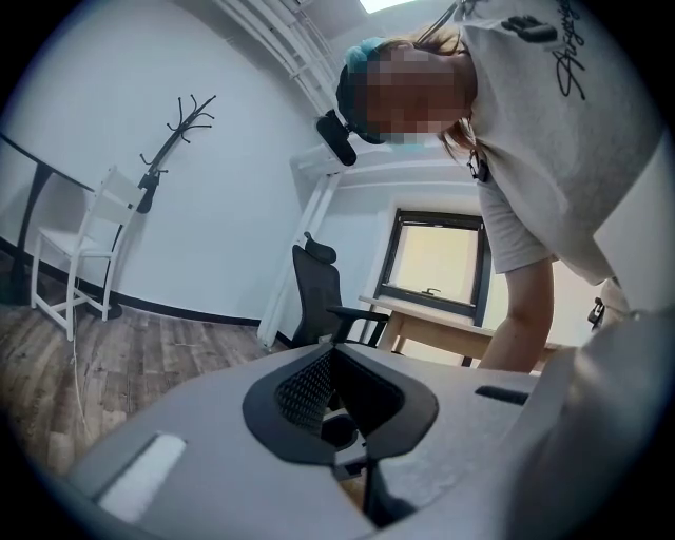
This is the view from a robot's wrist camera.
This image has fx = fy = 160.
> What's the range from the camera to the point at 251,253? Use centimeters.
about 150.4 cm
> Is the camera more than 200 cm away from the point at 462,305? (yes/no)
no
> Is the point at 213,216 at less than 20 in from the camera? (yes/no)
no
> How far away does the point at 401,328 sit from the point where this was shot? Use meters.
about 0.473 m
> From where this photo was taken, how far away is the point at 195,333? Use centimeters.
about 96.9 cm
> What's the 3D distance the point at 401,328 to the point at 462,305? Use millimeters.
about 1019 mm
